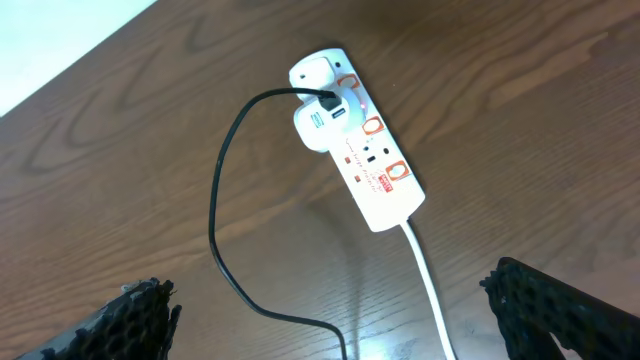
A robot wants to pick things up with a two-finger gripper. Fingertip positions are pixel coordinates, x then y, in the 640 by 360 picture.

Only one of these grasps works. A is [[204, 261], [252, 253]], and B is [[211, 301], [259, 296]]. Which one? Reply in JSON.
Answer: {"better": "A", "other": "off_balance"}

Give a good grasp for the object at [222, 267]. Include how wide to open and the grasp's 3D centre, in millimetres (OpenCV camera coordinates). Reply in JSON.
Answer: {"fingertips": [[203, 225], [223, 221]], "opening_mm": 28, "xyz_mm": [-129, 56, 404]}

